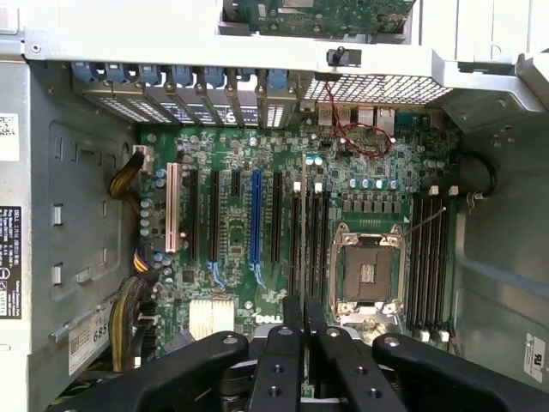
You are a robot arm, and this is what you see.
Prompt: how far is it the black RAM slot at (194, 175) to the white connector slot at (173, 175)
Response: Approximately 20 millimetres.

